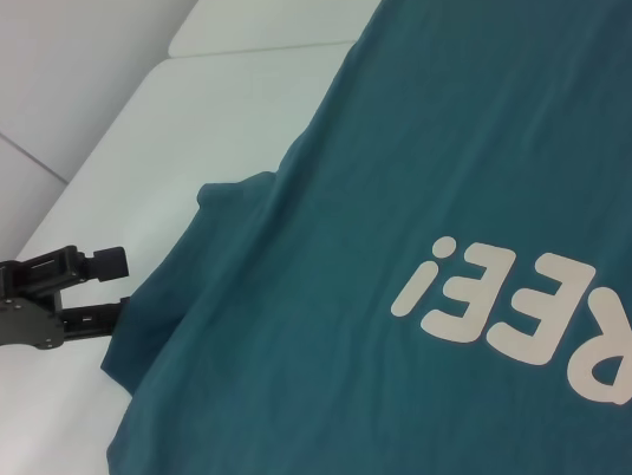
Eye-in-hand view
Tell me the distance between the camera and the spot at 104,215. I need it in m. Format: JSON
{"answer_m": 0.671}

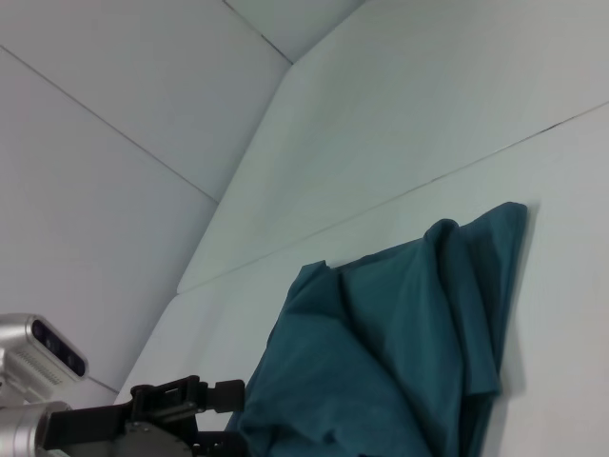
Tell me the distance between the camera and the spot at 556,440. I need it in m. Format: JSON
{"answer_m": 0.287}

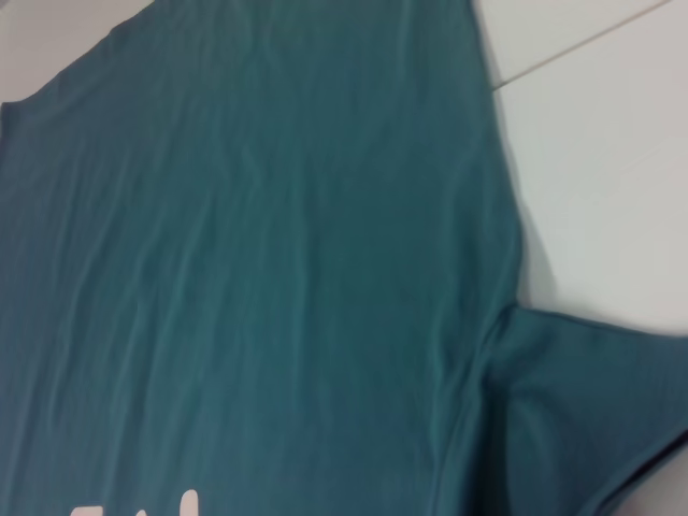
Tell me the distance between the camera and the spot at 142,474. I need it in m. Format: JSON
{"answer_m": 0.348}

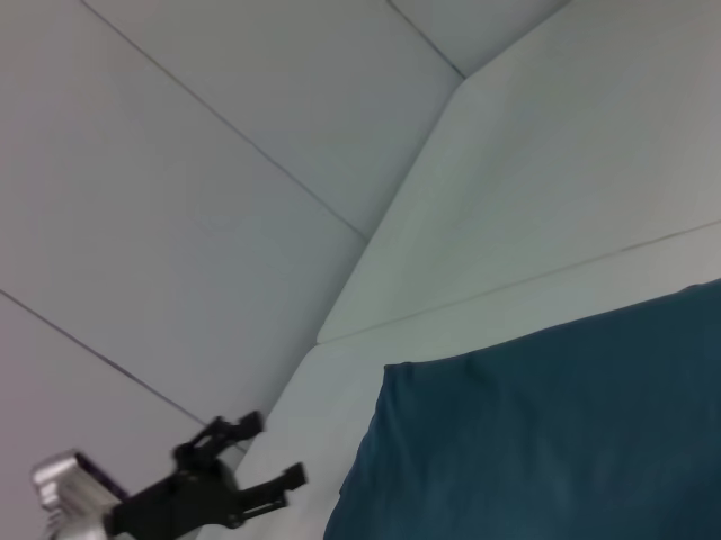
Tell me the distance between the camera and the spot at 28,51. I need it in m. Format: JSON
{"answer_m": 0.894}

